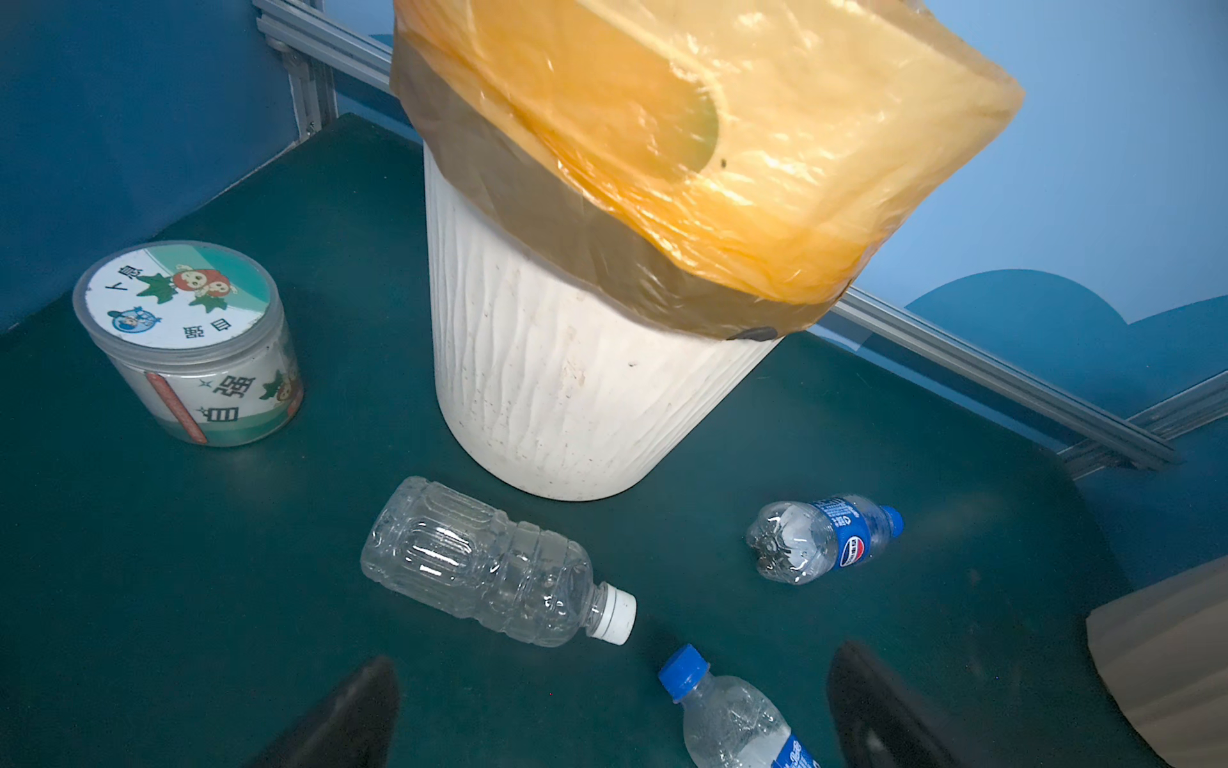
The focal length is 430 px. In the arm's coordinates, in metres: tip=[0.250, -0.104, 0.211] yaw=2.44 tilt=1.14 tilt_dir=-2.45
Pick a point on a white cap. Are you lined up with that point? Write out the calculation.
White cap: at (616, 625)
Where the gripper would land if lowered vertically: (475, 718)
Error right in the image ~ 0.069 m
Error up in the image ~ 0.042 m
Image right, in the arm's axes = (cos(yaw), sin(yaw)) = (cos(2.44), sin(2.44)) = (-0.764, 0.645)
Image up, in the arm's axes = (-sin(yaw), cos(yaw)) = (-0.645, -0.764)
Move = error right * image right + error up * image up = 0.069 * (-0.764, 0.645) + 0.042 * (-0.645, -0.764) = (-0.080, 0.012) m
New position = tip + move = (0.250, -0.104) + (-0.080, 0.012) = (0.170, -0.092) m
Distance to move = sqrt((-0.080)**2 + 0.012**2) = 0.081 m
Lined up (within 0.02 m)? 0.081 >= 0.02, so no
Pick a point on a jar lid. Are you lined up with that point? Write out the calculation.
Jar lid: at (181, 294)
Where the gripper would land if lowered vertically: (475, 718)
Error right in the image ~ -0.193 m
Error up in the image ~ 0.165 m
Image right, in the arm's axes = (cos(yaw), sin(yaw)) = (cos(2.44), sin(2.44)) = (-0.764, 0.645)
Image up, in the arm's axes = (-sin(yaw), cos(yaw)) = (-0.645, -0.764)
Move = error right * image right + error up * image up = -0.193 * (-0.764, 0.645) + 0.165 * (-0.645, -0.764) = (0.041, -0.251) m
New position = tip + move = (0.250, -0.104) + (0.041, -0.251) = (0.291, -0.355) m
Distance to move = sqrt(0.041**2 + (-0.251)**2) = 0.254 m
Lined up (within 0.02 m)? 0.254 >= 0.02, so no
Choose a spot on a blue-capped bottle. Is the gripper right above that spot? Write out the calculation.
Blue-capped bottle: at (808, 539)
Where the gripper would land if lowered vertically: (475, 718)
Error right in the image ~ 0.223 m
Error up in the image ~ 0.107 m
Image right, in the arm's axes = (cos(yaw), sin(yaw)) = (cos(2.44), sin(2.44)) = (-0.764, 0.645)
Image up, in the arm's axes = (-sin(yaw), cos(yaw)) = (-0.645, -0.764)
Move = error right * image right + error up * image up = 0.223 * (-0.764, 0.645) + 0.107 * (-0.645, -0.764) = (-0.239, 0.062) m
New position = tip + move = (0.250, -0.104) + (-0.239, 0.062) = (0.011, -0.042) m
Distance to move = sqrt((-0.239)**2 + 0.062**2) = 0.247 m
Lined up (within 0.02 m)? 0.247 >= 0.02, so no
